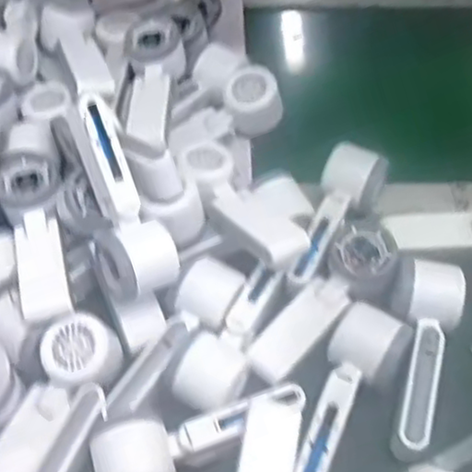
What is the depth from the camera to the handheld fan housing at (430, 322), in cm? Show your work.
Edges: (436, 261), (400, 460)
Actual size across the line of sight ≈ 16.4 cm
Size in pixels = √((436 − 400)² + (460 − 261)²) = 202 px
Focal length ≈ 690 px
Distance = focal length × actual size / size in pixels = 690 × 16.4 / 202 = 56.0 cm
